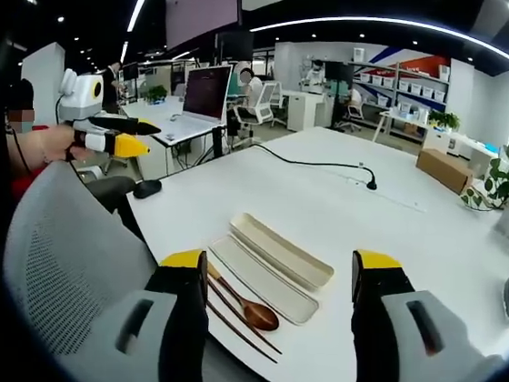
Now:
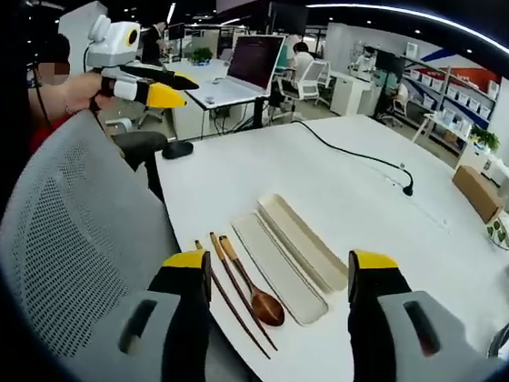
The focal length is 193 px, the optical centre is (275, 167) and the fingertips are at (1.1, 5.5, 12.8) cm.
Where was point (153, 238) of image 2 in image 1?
[136, 274]
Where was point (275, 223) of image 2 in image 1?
[250, 239]
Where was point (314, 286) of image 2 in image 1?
[300, 288]
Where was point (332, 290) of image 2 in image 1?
[316, 287]
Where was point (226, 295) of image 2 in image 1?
[216, 310]
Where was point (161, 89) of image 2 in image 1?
[126, 140]
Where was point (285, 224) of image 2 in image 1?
[259, 238]
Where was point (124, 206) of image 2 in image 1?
[106, 247]
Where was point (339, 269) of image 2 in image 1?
[318, 267]
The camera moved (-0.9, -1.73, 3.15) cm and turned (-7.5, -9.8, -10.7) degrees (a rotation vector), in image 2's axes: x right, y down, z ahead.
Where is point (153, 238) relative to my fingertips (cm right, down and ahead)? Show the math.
In image 1: (136, 274)
Lens distortion: too large to triangulate
Estimated depth ≈ 24.7 cm
Right of the camera ≈ -19.6 cm
Down from the camera ≈ 11.4 cm
From the fingertips = (right, down, depth) - fingertips = (-19.6, 11.4, 24.7) - (1.1, 5.5, 12.8) = (-20.7, 5.9, 11.9) cm
Between the fingers? no
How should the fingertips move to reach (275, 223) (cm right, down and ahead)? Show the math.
In image 1: (250, 239)
Lens distortion: too large to triangulate
Estimated depth ≈ 35.3 cm
Right of the camera ≈ 0.1 cm
Down from the camera ≈ 10.5 cm
From the fingertips = (right, down, depth) - fingertips = (0.1, 10.5, 35.3) - (1.1, 5.5, 12.8) = (-1.0, 5.0, 22.5) cm
Between the fingers? no
